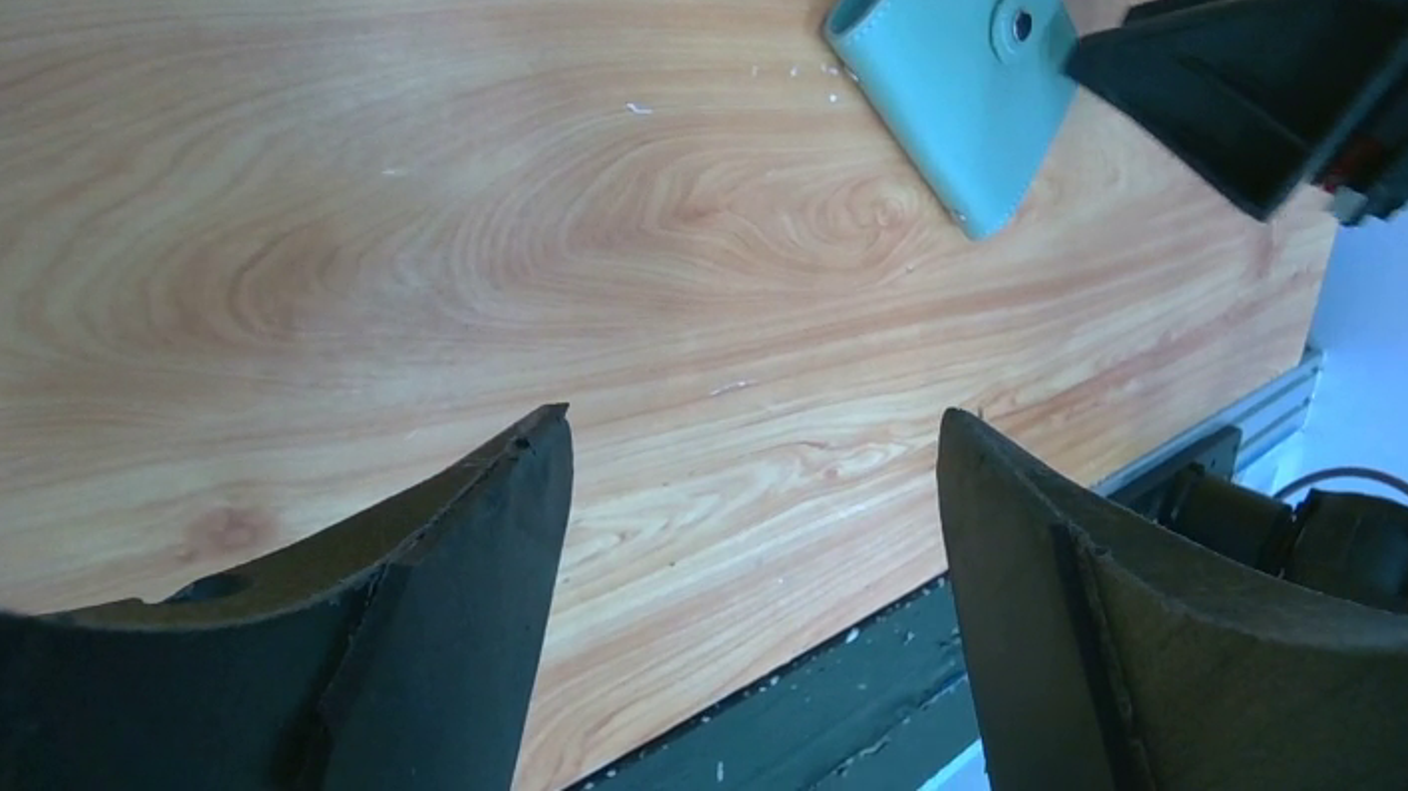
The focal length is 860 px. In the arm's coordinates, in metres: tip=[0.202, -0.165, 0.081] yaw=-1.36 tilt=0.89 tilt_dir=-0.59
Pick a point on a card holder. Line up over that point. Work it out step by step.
Card holder: pixel (946, 32)
Going straight down, the gripper lands at: (535, 315)
Gap right in the image ≈ 0.129 m
Gap up in the image ≈ 0.067 m
Image right, in the arm's axes = (cos(yaw), sin(yaw)) = (cos(-1.36), sin(-1.36)) = (0.209, -0.978)
Image up, in the arm's axes = (-sin(yaw), cos(yaw)) = (0.978, 0.209)
Move = gap right × image right + gap up × image up = 0.129 × (0.209, -0.978) + 0.067 × (0.978, 0.209) = (0.092, -0.112) m
Target = tip + move = (0.202, -0.165) + (0.092, -0.112) = (0.294, -0.277) m
Distance to move = √(0.092² + (-0.112)²) = 0.145 m
Lined up before the move (within 0.02 m)? 0.145 ≥ 0.02, so no
